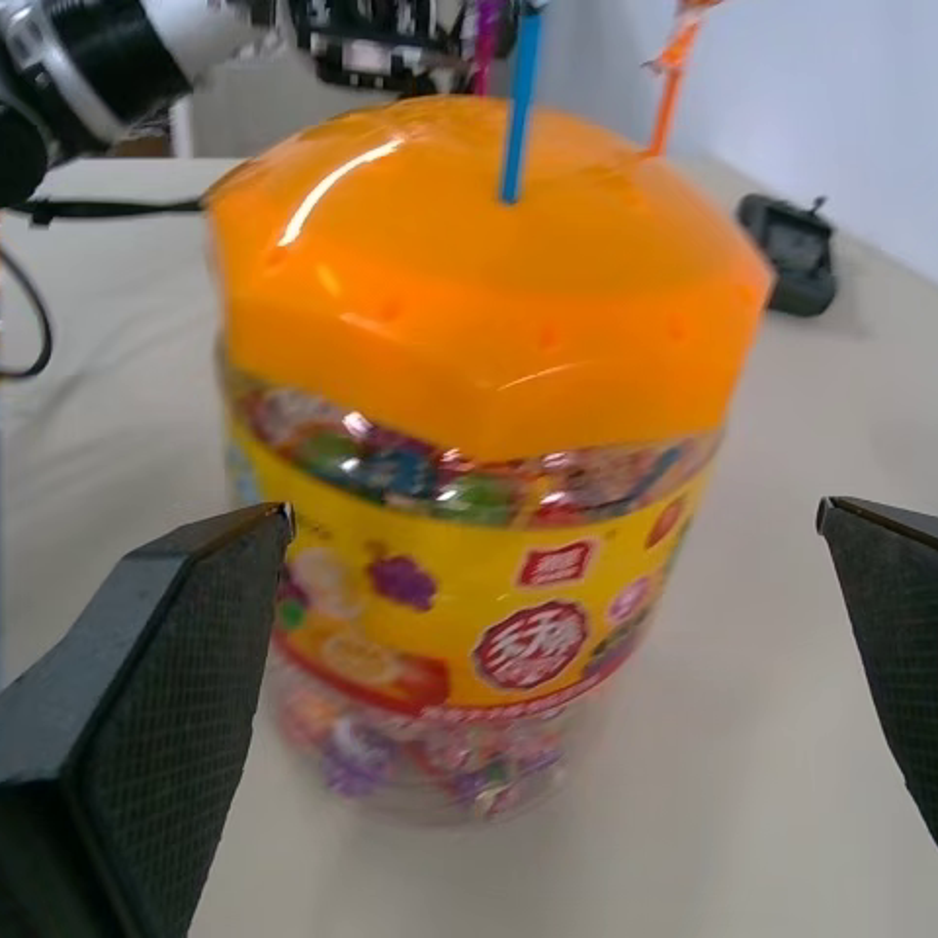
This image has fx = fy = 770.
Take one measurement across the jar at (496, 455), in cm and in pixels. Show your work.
Actual size ≈ 11.2 cm
Endpoints: (232, 472), (720, 442)
Apparent size = √((720 - 232)² + (472 - 442)²) = 489 px
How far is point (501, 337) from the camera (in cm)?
13.9
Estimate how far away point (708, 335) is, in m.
0.157
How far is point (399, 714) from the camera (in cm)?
20.0
